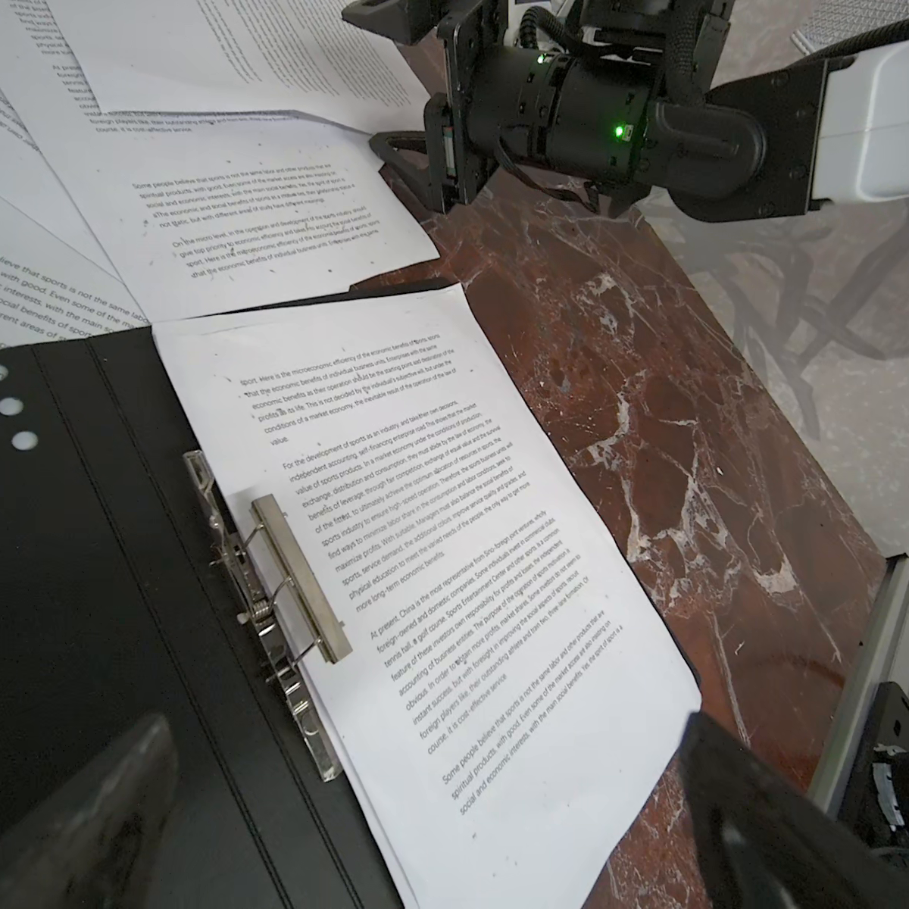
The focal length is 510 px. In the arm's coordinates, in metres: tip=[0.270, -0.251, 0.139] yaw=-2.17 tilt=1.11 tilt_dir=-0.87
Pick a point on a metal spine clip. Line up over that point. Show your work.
Metal spine clip: at (300, 578)
Spot straight below the gripper: (258, 777)
Gap right in the picture ≈ 0.000 m
Gap up in the picture ≈ 0.062 m
Picture right, in the arm's axes = (cos(yaw), sin(yaw)) = (cos(-2.17), sin(-2.17)) = (-0.564, -0.826)
Picture up, in the arm's axes = (-sin(yaw), cos(yaw)) = (0.826, -0.564)
Move = gap right × picture right + gap up × picture up = 0.000 × (-0.564, -0.826) + 0.062 × (0.826, -0.564) = (0.051, -0.035) m
Target = tip + move = (0.270, -0.251) + (0.051, -0.035) = (0.321, -0.286) m
Length of the move = √(0.051² + (-0.035)²) = 0.062 m
Lined up already (within 0.02 m)? 0.062 ≥ 0.02, so no
